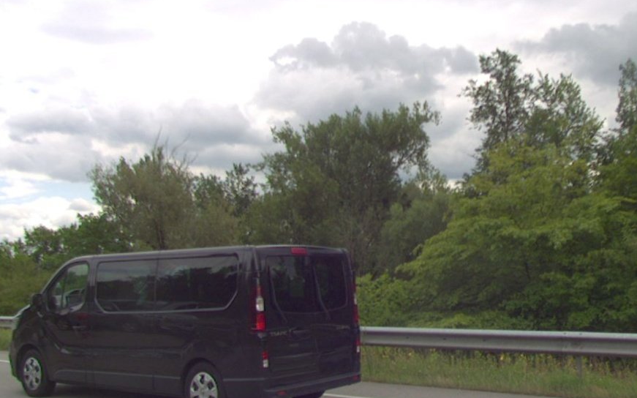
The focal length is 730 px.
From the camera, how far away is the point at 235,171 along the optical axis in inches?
2898

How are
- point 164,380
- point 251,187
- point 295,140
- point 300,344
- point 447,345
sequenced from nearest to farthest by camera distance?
1. point 300,344
2. point 164,380
3. point 447,345
4. point 251,187
5. point 295,140

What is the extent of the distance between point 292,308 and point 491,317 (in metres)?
8.34

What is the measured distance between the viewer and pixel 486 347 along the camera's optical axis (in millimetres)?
10264

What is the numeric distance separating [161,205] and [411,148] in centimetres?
3813

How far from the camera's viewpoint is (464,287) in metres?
16.0

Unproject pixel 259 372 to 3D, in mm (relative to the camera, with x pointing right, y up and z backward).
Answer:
(-593, -1703, -7302)

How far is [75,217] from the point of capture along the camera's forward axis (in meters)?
43.2

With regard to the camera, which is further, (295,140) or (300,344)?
(295,140)

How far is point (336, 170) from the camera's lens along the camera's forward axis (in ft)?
255

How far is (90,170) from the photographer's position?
45.0 m

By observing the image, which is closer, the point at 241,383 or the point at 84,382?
the point at 241,383

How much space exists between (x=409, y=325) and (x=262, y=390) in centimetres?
192

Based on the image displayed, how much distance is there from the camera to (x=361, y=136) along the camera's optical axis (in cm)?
7399

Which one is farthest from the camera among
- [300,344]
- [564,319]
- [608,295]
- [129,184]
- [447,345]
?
[129,184]

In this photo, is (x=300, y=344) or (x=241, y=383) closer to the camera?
(x=300, y=344)

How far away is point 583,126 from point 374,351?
1127 cm

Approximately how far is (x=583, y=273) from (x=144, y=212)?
32.0 meters

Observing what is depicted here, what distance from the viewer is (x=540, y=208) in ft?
55.5

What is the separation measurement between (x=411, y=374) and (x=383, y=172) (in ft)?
215

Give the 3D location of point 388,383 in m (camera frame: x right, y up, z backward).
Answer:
(0.73, -1.85, -7.38)

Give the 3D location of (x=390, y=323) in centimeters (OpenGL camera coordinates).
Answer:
(76, -127, -758)

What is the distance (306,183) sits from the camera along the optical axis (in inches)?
2451
